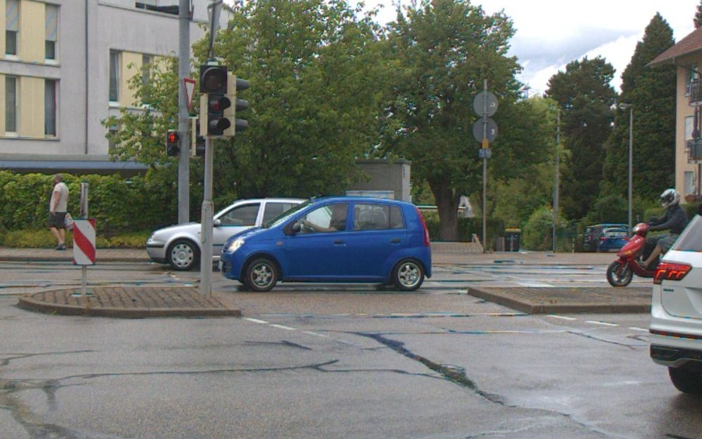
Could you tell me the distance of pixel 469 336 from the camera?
1296 centimetres

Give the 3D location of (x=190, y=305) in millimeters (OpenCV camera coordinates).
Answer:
(-2127, 1088, 15013)

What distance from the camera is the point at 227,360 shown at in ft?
35.5

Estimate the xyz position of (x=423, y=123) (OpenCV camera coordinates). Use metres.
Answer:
(3.32, -4.24, 53.07)

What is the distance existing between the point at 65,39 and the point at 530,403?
38.0 m

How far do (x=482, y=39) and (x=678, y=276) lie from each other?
44980mm

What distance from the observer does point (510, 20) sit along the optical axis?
52762 mm

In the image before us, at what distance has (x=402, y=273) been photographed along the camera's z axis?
60.2ft

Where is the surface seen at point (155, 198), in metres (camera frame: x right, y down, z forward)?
(-5.02, -0.52, 29.02)

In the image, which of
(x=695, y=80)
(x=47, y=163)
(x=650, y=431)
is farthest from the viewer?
(x=695, y=80)

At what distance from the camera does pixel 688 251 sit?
340 inches

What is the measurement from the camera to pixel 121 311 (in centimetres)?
1420

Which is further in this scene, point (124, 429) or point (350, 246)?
point (350, 246)

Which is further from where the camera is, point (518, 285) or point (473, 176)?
point (473, 176)

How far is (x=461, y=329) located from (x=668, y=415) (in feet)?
15.8

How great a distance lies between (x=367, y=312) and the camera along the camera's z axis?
15180 millimetres

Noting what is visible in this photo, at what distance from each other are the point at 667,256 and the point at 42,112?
37289mm

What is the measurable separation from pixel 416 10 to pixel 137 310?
40.5 metres

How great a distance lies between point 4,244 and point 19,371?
20202 mm

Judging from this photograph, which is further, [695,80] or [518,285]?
[695,80]

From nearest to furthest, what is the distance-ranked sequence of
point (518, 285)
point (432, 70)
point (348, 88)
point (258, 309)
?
point (258, 309)
point (518, 285)
point (348, 88)
point (432, 70)

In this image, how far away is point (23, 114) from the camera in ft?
139

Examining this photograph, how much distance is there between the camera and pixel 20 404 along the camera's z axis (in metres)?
8.66
